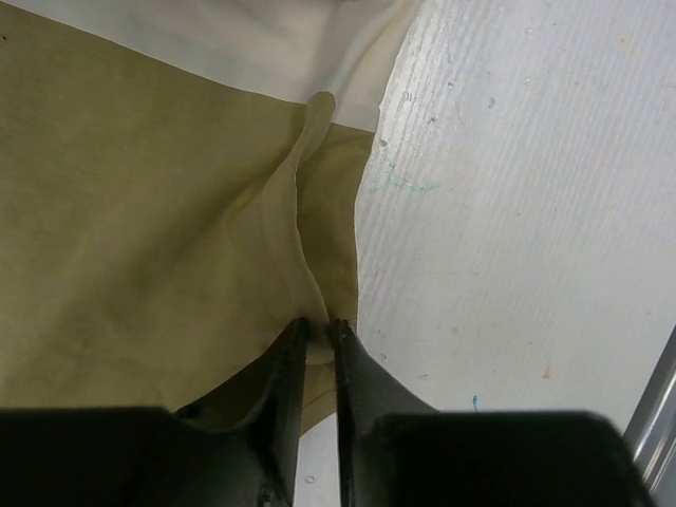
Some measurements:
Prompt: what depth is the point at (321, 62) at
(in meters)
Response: The camera is 0.141 meters from the point at (321, 62).

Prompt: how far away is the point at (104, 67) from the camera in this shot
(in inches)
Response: Approximately 5.1 inches.

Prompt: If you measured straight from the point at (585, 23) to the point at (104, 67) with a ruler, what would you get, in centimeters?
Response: My estimate is 17.1 centimeters.

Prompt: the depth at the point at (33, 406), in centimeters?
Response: 15.2 centimeters from the camera.

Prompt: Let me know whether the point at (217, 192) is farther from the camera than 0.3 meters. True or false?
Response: False.

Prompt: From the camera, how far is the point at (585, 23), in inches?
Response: Estimated at 6.0 inches.

